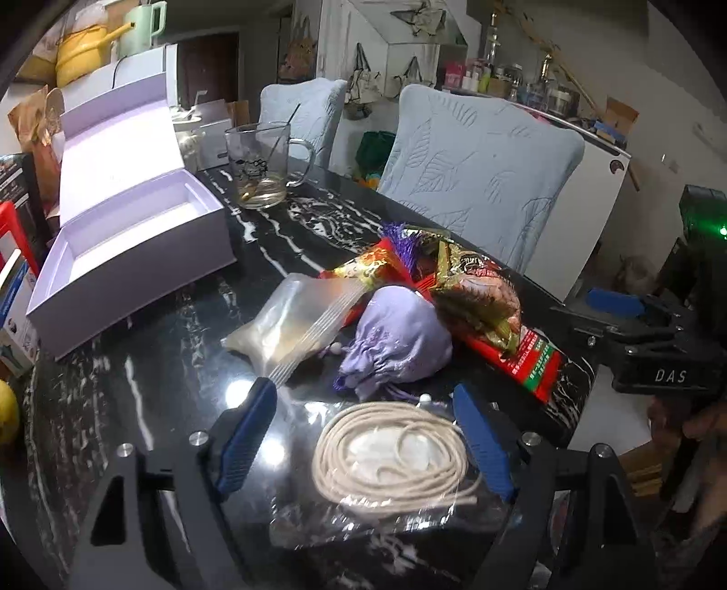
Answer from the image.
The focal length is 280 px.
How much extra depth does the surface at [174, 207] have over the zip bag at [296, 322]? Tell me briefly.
Around 17.9cm, I think.

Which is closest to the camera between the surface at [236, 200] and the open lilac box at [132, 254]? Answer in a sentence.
The open lilac box at [132, 254] is closest.

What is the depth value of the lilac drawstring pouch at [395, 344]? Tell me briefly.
Approximately 15.1cm.

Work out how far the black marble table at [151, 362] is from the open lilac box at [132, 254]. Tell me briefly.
About 9.0cm apart.

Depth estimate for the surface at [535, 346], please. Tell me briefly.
Around 18.5cm.

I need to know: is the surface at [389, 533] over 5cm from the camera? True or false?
True

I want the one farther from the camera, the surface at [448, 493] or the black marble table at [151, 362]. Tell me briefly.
Farther: the black marble table at [151, 362]

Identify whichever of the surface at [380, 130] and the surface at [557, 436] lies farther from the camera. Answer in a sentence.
That would be the surface at [380, 130].

